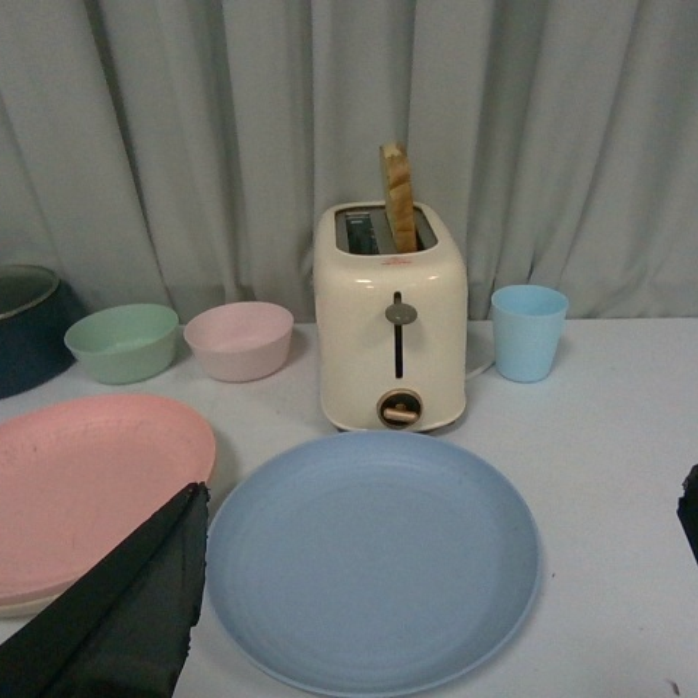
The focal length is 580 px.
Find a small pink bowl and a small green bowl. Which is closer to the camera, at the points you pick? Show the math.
Small pink bowl: pixel (243, 356), depth ≈ 59.4 cm
Small green bowl: pixel (143, 330), depth ≈ 68.2 cm
Compare the depths: 59.4 < 68.2
Closer to the camera: small pink bowl
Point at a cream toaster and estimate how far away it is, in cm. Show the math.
Pixel: (391, 309)
Edges: (316, 317), (466, 317)
Span in pixels = 466 - 316 = 150 px
Actual span ≈ 12.6 cm
Depth = focal length * actual span / span in pixels = 580 * 12.6 / 150 = 48.7 cm
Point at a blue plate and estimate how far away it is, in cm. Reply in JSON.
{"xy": [371, 560], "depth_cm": 40.5}
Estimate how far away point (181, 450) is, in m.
0.506
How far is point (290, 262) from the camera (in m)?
0.667
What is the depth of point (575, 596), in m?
0.382
